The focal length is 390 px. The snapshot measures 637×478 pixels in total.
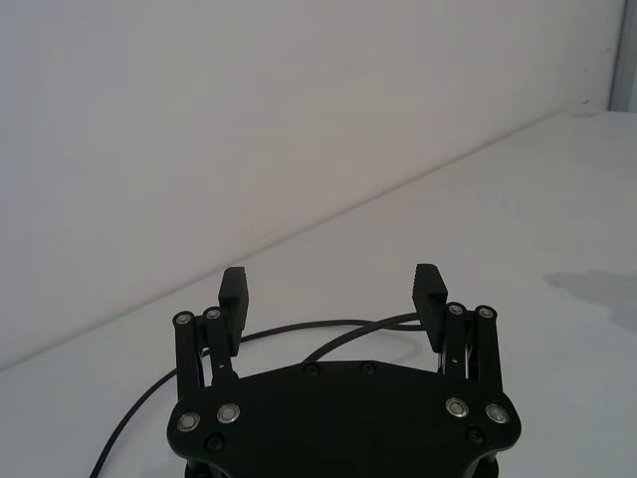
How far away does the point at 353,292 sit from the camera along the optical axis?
0.396 metres

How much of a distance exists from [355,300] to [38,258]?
303 millimetres

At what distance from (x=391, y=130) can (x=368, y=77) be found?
0.269 ft

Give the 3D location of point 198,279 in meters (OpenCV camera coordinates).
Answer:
(-0.141, 0.046, 0.465)

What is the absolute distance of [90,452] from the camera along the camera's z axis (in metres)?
0.293

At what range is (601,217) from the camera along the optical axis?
14.86 inches

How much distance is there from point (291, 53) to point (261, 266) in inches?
9.58

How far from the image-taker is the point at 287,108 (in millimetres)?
446

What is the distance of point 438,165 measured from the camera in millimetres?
606

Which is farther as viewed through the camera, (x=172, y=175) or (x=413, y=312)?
(x=172, y=175)

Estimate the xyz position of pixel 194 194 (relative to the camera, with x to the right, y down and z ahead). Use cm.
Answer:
(-13.4, -5.0, 42.6)

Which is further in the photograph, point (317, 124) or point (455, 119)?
point (455, 119)

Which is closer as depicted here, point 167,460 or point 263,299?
point 167,460

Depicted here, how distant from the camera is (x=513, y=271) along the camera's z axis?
13.94 inches

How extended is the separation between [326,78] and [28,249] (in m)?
0.356

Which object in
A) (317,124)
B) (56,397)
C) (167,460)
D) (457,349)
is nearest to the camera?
(457,349)

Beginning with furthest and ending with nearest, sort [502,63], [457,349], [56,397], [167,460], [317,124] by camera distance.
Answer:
[502,63] > [317,124] > [56,397] > [167,460] > [457,349]

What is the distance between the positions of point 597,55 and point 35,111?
33.36 inches

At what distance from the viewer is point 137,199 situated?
0.396 meters

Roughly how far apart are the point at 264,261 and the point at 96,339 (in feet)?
0.653

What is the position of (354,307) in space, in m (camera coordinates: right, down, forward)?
(0.036, 0.064, 0.376)

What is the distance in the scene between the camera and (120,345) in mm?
395

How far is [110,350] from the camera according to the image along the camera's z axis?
0.391 metres
